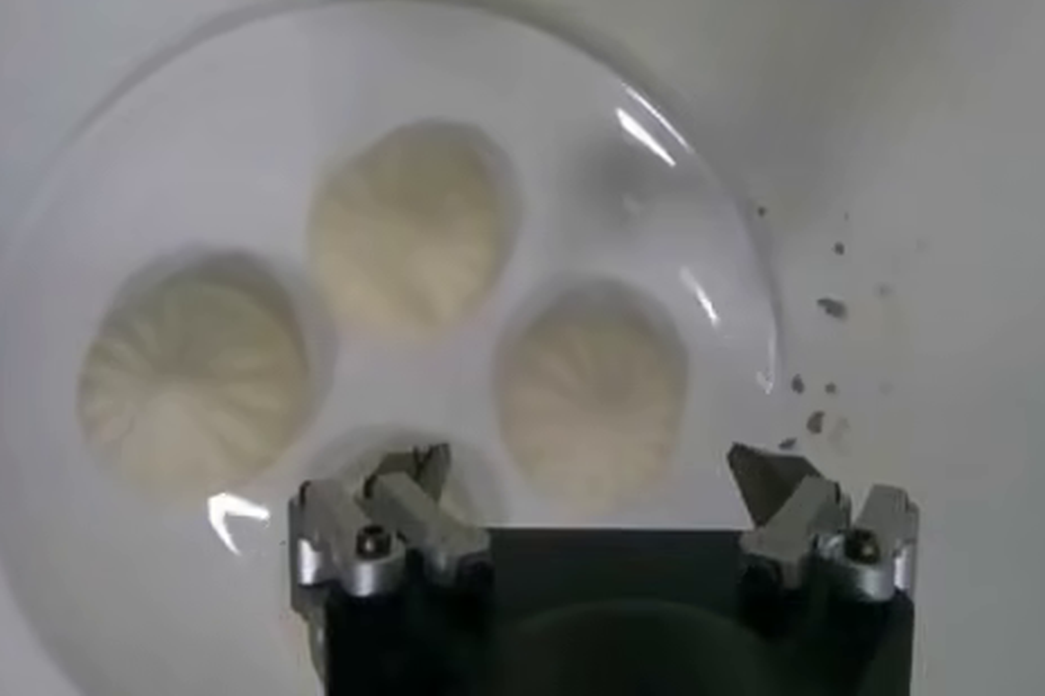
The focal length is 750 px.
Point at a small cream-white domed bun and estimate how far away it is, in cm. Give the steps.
Position in the image: (411, 212)
Edge pixels: (386, 137), (433, 335)
Size in the image = sqrt((433 - 386)**2 + (335 - 137)**2) = 204 px
True size ~ 8.7 cm
Distance = focal length * true size / size in the image = 750 * 8.7 / 204 = 32.0 cm
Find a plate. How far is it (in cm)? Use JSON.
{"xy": [147, 582], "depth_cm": 28.8}
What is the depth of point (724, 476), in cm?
33.7
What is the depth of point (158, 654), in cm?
28.6
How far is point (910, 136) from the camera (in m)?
0.38
